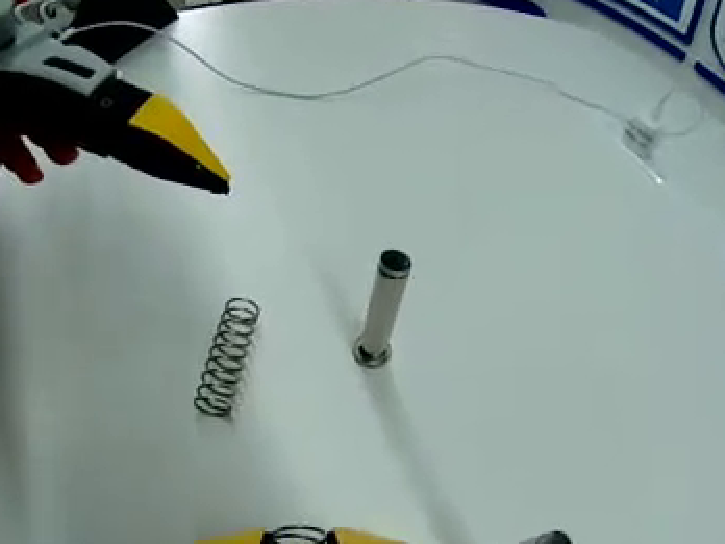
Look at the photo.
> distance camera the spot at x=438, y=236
It's 24.8 cm away.
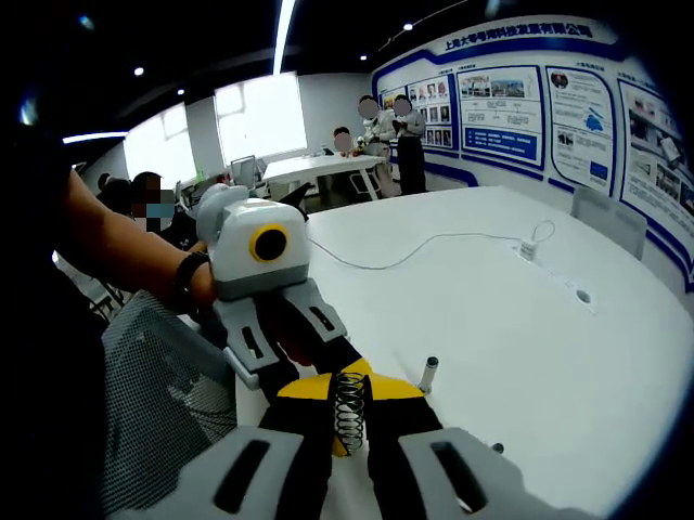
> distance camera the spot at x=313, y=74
It's 326.8 cm away.
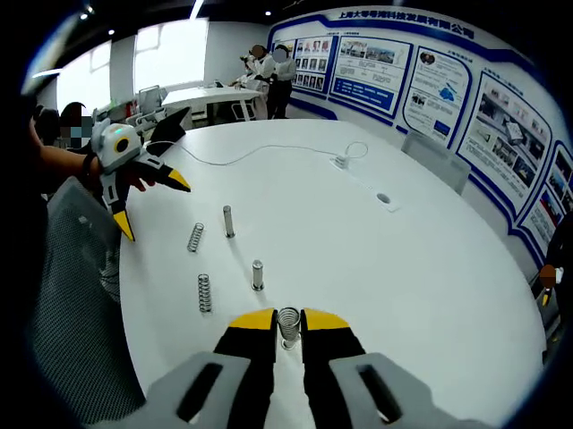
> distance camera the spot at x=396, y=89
It's 155.1 cm away.
